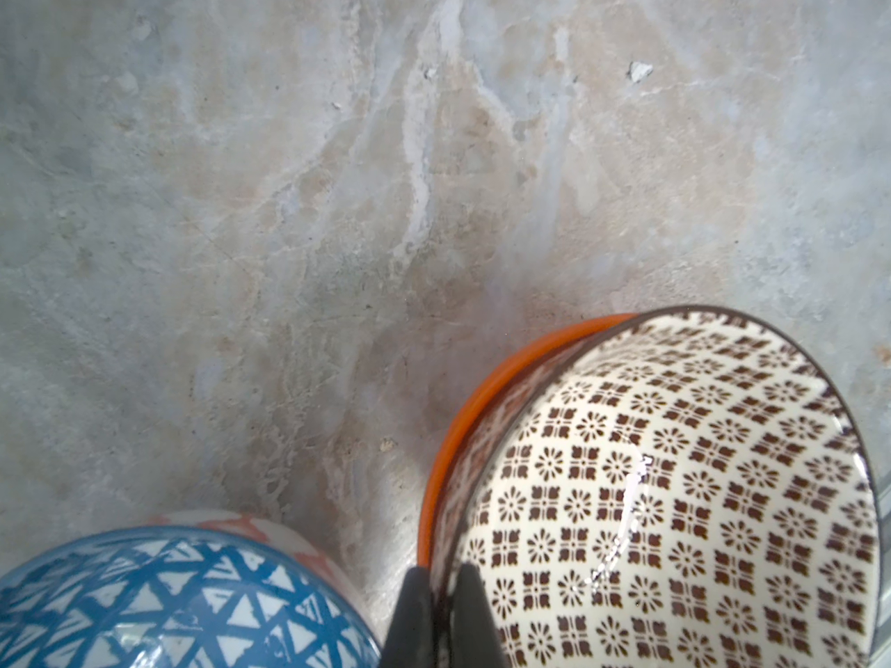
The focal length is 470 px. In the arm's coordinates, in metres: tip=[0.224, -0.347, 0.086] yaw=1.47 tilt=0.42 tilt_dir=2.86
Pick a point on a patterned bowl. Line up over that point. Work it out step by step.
Patterned bowl: at (665, 529)
Spot straight below the gripper: (417, 460)
Error right in the image: about 0.074 m
Error up in the image: about -0.011 m
Image right, in the arm's axes = (cos(yaw), sin(yaw)) = (cos(1.47), sin(1.47)) = (0.101, 0.995)
Image up, in the arm's axes = (-sin(yaw), cos(yaw)) = (-0.995, 0.101)
Move = error right * image right + error up * image up = 0.074 * (0.101, 0.995) + (-0.011) * (-0.995, 0.101) = (0.018, 0.073) m
Target = tip + move = (0.224, -0.347) + (0.018, 0.073) = (0.242, -0.274) m
Distance to move = sqrt(0.018^2 + 0.073^2) = 0.075 m
Lined up before moving (within 0.02 m)? 0.075 >= 0.02, so no
